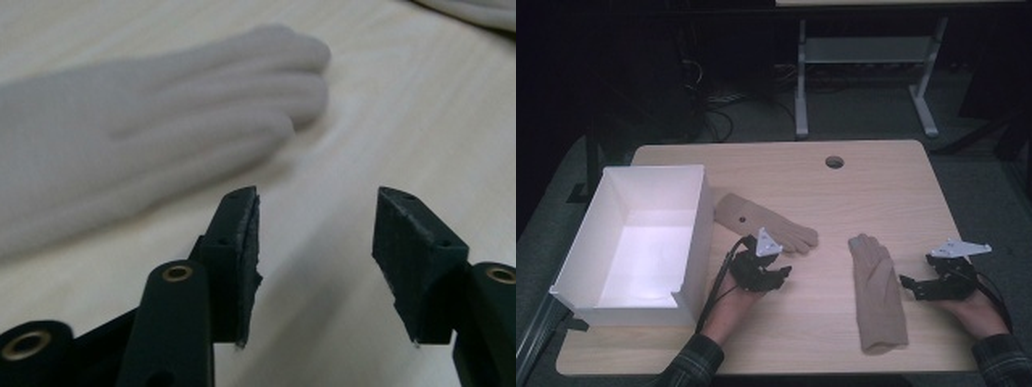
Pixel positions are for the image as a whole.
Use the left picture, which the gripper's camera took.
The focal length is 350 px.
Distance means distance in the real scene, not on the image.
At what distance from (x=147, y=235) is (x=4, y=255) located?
0.188ft

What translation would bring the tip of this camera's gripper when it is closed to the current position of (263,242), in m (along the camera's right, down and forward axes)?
(-0.017, 0.012, 0.024)

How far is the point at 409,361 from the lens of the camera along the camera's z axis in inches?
4.38

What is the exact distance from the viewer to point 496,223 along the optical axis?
0.128 m

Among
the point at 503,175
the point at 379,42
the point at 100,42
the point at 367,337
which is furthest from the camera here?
the point at 100,42

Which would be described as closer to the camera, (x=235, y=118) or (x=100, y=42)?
(x=235, y=118)

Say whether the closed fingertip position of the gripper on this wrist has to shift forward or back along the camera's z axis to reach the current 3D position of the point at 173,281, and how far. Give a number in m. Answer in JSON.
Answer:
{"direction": "back", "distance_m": 0.043}

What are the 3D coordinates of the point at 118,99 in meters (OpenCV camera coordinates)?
(-0.061, -0.041, 0.158)

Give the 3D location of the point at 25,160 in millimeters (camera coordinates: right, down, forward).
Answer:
(-95, -14, 151)

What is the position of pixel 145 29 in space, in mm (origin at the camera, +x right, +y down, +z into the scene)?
(-63, -93, 204)

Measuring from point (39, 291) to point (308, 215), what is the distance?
0.349 ft

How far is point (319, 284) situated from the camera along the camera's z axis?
0.126 metres

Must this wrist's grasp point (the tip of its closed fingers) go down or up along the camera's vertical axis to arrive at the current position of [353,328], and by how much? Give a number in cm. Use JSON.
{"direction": "down", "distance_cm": 3.9}

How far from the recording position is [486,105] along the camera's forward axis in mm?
154

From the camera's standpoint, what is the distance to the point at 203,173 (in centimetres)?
14.5

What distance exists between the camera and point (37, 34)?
210 mm

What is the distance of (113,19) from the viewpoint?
21.0 cm

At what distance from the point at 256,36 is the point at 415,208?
137 millimetres

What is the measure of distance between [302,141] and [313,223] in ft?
0.130

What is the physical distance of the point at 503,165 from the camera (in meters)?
0.139

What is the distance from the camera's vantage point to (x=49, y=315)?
134 mm

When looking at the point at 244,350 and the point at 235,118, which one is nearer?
the point at 244,350

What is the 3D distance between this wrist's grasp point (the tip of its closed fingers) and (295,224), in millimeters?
26

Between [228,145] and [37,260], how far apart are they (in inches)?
3.44

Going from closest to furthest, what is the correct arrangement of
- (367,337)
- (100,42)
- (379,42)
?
(367,337)
(379,42)
(100,42)

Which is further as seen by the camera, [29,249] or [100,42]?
[100,42]
